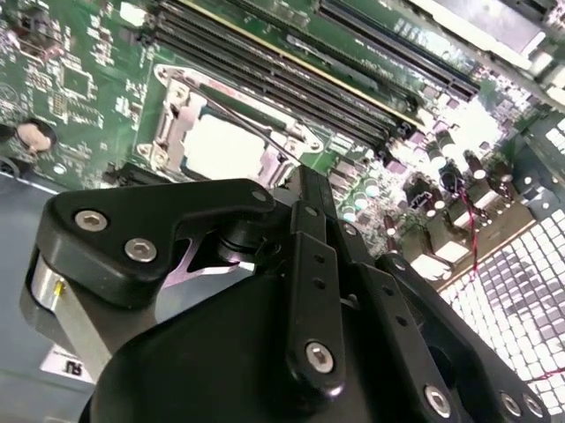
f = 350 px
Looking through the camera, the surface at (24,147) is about 23.5 centimeters away.
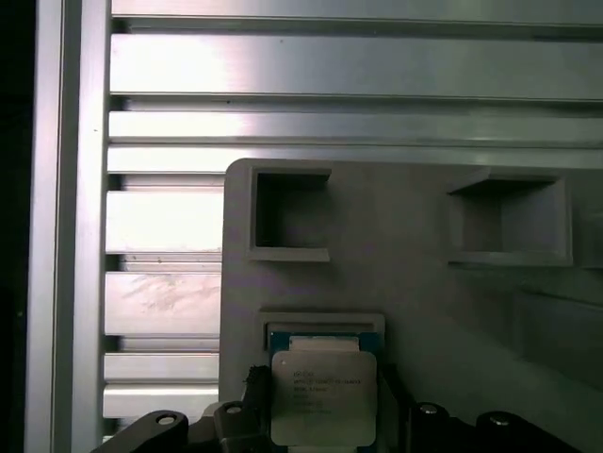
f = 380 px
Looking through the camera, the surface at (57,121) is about 18.3 centimeters away.
